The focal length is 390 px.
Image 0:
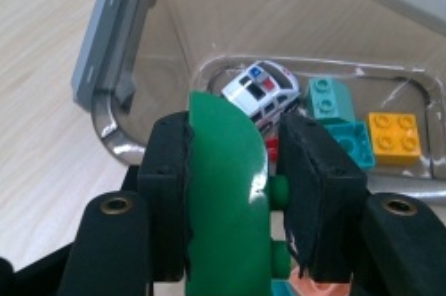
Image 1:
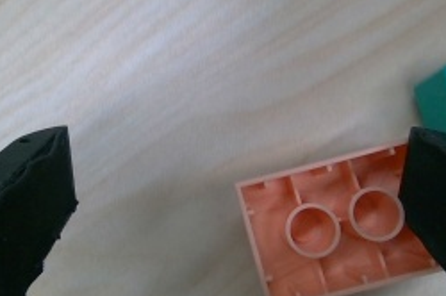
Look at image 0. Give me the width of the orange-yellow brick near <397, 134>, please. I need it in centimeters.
3

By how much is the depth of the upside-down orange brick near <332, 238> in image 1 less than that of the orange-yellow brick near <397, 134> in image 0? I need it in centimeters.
16

